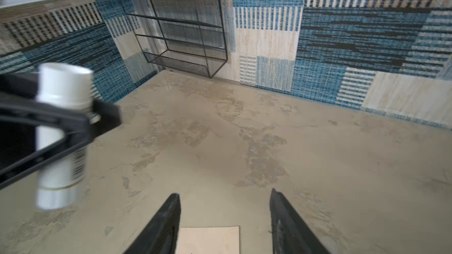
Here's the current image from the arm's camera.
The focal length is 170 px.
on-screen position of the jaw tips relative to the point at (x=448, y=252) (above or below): above
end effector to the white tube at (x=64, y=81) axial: 35 millimetres
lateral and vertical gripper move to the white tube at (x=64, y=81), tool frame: left by 93 millimetres / up by 55 millimetres
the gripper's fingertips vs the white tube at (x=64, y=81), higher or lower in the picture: lower
